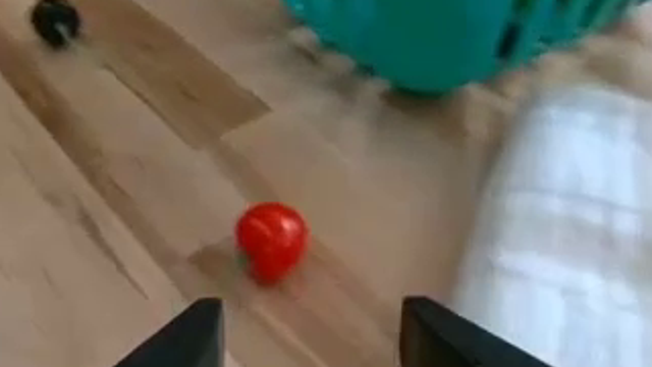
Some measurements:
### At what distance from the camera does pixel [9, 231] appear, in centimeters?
23.8 cm.

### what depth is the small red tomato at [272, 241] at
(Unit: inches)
8.6 in.

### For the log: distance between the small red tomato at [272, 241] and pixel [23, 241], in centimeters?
9.6 cm.

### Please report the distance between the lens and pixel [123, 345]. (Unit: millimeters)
206 mm.

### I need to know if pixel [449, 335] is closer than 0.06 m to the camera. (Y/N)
N.

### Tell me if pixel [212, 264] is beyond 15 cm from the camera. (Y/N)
Y.

